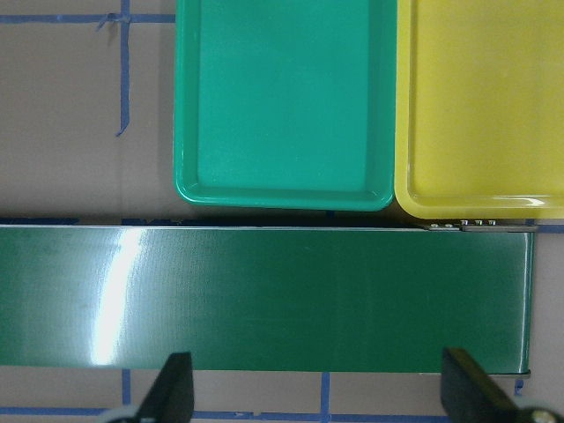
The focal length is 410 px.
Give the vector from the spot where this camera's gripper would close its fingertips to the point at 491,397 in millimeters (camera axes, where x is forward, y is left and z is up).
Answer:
(-49, -45, 7)

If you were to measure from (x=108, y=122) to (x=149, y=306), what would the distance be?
222 millimetres

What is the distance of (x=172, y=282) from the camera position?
0.424 meters

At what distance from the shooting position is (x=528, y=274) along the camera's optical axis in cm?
42.0

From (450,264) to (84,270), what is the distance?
37.7cm

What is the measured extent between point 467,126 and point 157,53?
370mm

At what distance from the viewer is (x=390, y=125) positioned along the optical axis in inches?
17.97

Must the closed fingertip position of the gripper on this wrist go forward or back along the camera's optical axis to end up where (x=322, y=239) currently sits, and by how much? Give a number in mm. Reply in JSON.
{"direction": "forward", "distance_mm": 258}

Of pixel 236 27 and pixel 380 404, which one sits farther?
pixel 380 404

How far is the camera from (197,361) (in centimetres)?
43.0

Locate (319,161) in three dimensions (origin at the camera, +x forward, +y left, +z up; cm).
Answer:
(48.1, -4.2, 5.9)

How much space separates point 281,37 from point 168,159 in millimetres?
193

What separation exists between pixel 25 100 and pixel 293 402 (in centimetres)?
48.4

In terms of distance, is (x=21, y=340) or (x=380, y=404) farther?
(x=380, y=404)

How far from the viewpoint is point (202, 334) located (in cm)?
42.8

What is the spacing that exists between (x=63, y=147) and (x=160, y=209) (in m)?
0.137

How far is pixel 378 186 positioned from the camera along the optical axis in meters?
0.474

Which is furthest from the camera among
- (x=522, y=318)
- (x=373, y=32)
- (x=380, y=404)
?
(x=380, y=404)

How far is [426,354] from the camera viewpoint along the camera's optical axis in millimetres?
426

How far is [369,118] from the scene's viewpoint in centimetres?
47.7

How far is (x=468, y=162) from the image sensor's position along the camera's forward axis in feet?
1.572

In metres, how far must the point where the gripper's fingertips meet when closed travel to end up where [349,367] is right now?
0.293

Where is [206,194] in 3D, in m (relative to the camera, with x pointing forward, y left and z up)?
(0.470, 0.088, 0.020)

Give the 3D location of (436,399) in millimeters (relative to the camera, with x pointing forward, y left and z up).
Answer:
(501, -187, -230)

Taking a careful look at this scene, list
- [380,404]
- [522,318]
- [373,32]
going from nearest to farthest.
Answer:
1. [522,318]
2. [373,32]
3. [380,404]

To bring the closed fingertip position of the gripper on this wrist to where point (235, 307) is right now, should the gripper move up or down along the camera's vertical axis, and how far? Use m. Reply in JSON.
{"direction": "down", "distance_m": 0.041}
